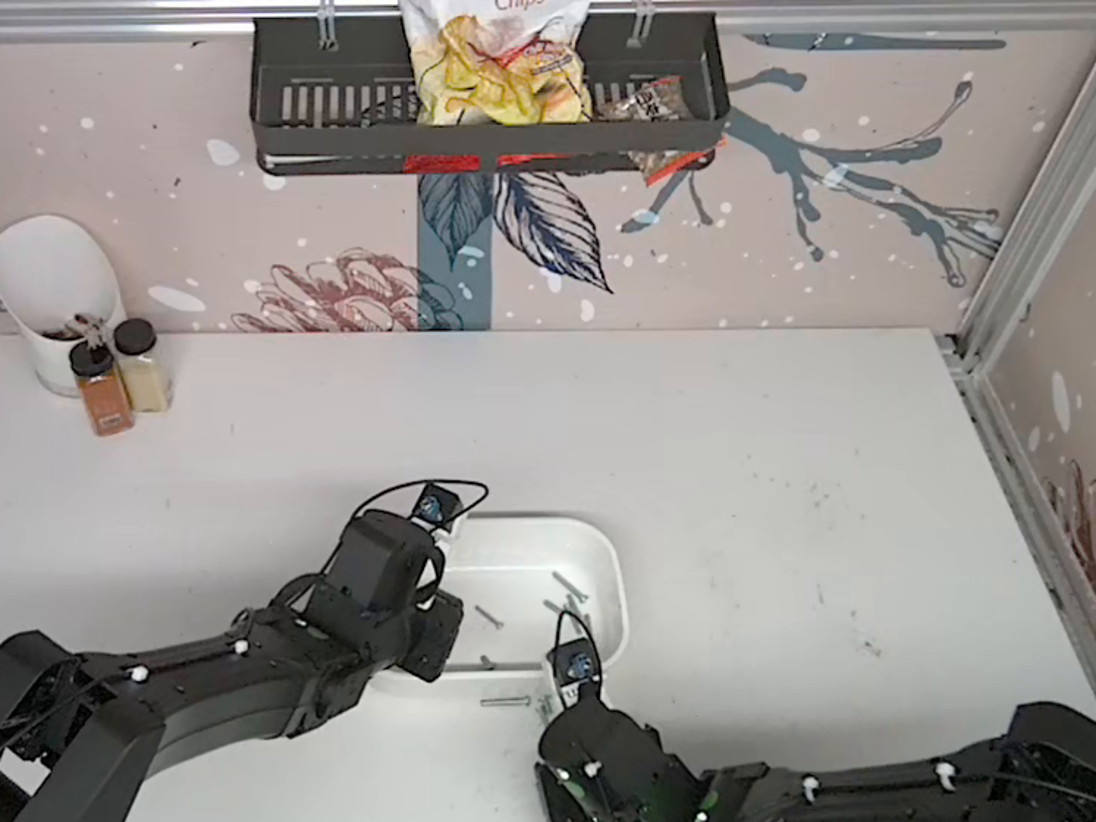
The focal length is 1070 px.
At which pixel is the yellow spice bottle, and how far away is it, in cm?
(140, 361), 112.2 cm
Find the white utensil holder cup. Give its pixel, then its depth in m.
(53, 276), 1.129 m
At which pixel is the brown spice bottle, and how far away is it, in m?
(109, 407), 1.129 m
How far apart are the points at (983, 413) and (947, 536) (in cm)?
22.8
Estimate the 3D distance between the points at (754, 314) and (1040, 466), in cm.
34.6
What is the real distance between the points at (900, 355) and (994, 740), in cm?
80.0
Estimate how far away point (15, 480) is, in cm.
113.3
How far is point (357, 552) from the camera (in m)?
0.739
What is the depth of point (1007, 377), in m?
1.259
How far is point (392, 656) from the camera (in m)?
0.802
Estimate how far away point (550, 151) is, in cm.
91.5
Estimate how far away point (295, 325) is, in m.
1.265
